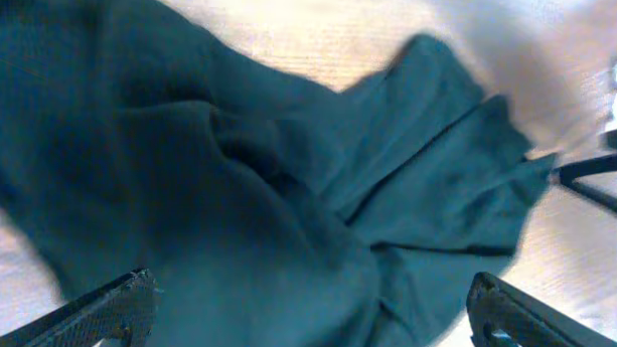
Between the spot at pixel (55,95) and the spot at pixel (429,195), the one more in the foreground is the spot at pixel (55,95).
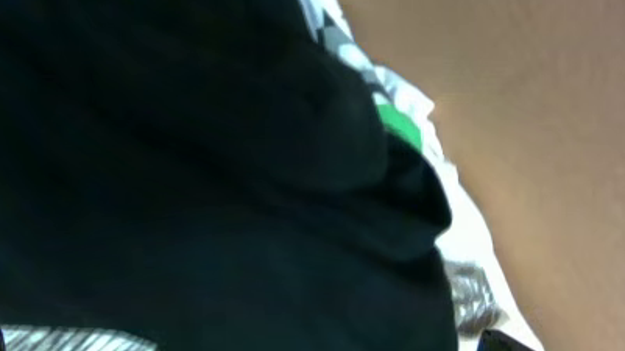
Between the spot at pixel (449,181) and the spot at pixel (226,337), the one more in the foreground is the spot at pixel (226,337).
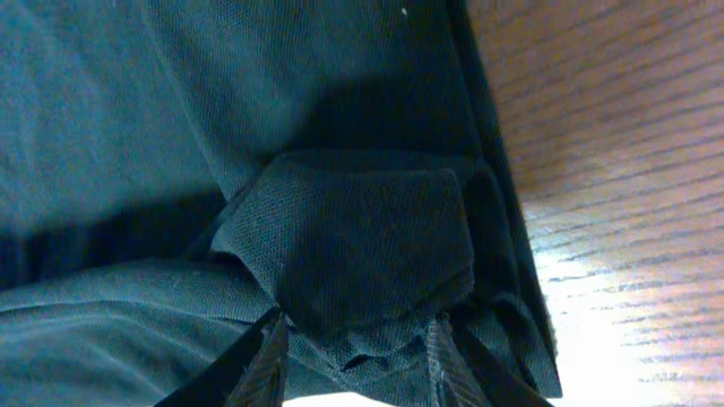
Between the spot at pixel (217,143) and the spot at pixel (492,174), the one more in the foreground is the spot at pixel (492,174).
